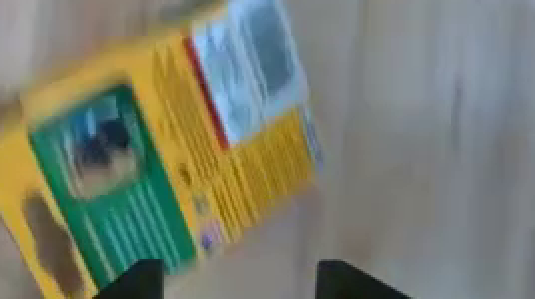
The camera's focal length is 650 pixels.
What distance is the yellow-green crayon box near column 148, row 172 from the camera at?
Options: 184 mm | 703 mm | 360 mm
184 mm

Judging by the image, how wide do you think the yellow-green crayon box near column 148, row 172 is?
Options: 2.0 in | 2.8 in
2.8 in

